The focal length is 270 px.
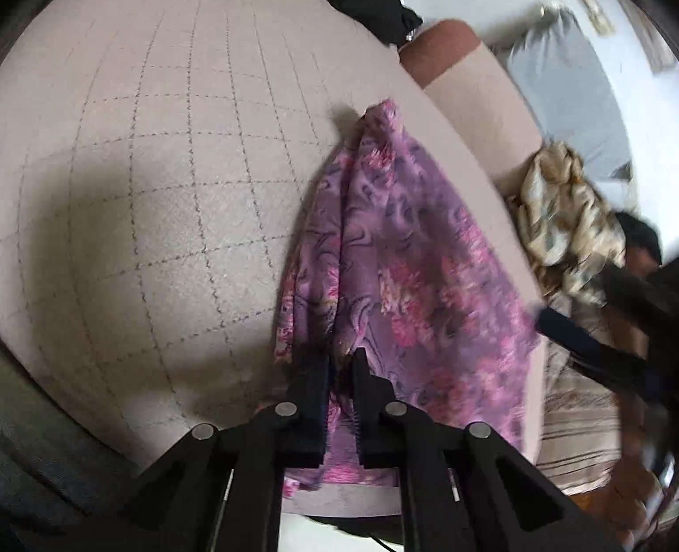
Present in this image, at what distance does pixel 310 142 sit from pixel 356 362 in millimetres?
178

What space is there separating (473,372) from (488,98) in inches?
26.08

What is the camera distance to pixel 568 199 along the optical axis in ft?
1.833

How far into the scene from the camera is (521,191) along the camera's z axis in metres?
0.631

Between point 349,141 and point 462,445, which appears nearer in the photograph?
point 462,445

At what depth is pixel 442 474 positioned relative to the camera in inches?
1.89

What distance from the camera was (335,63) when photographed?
276mm

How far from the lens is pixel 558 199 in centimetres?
57.8

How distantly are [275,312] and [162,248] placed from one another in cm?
7.2

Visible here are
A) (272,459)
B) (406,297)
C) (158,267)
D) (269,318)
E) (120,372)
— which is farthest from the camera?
(406,297)

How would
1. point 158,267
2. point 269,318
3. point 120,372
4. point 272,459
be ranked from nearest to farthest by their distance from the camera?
point 272,459 → point 120,372 → point 158,267 → point 269,318

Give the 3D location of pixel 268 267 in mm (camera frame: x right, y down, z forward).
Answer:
(-41, -5, 153)

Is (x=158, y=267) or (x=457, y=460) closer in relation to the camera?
(x=457, y=460)

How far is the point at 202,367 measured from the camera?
0.116m

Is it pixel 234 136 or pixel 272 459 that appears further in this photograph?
pixel 234 136

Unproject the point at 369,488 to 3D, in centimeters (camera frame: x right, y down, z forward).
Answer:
(2.5, 17.7, 17.4)

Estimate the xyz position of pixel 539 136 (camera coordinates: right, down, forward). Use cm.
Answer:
(59.4, -42.7, 57.0)

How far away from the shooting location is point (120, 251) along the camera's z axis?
3.91 inches

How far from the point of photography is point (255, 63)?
18.6cm

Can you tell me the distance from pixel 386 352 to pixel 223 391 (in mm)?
101

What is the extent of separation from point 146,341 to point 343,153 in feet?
0.627

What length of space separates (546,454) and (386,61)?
3.603ft

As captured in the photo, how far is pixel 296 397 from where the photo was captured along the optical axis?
0.083 metres
